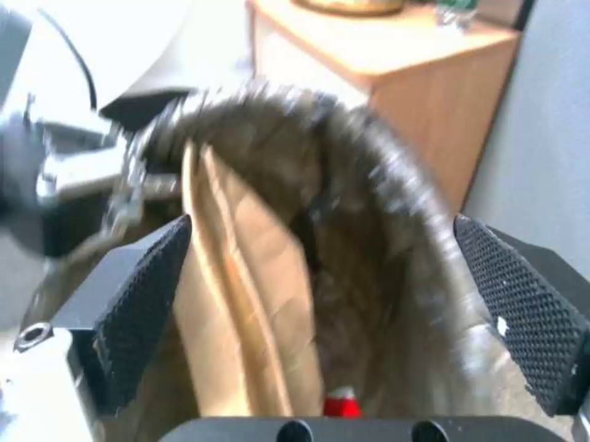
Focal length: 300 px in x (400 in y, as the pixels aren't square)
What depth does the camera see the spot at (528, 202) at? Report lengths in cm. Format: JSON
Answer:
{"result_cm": 48.1}
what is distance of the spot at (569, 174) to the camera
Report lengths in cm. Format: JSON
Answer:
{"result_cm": 41.7}
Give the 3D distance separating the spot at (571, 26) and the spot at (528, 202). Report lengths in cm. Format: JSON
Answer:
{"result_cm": 19.8}
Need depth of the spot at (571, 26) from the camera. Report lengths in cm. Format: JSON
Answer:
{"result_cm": 36.9}
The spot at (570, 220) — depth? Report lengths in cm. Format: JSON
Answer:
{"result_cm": 43.4}
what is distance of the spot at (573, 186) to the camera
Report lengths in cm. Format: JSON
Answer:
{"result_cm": 41.8}
